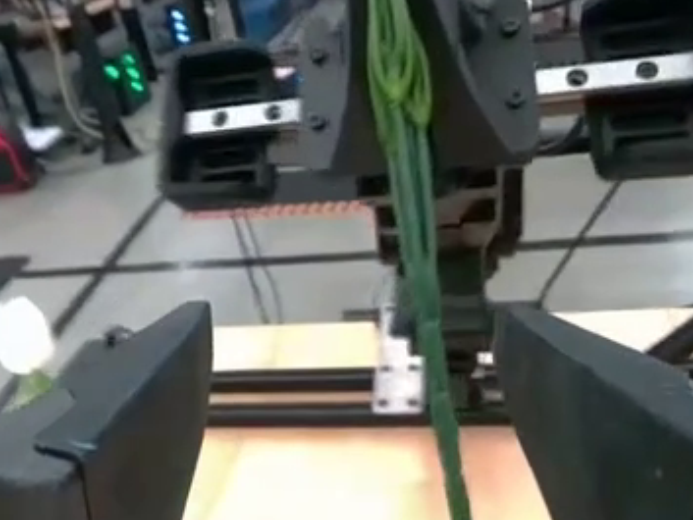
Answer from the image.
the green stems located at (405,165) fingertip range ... 7.0 cm
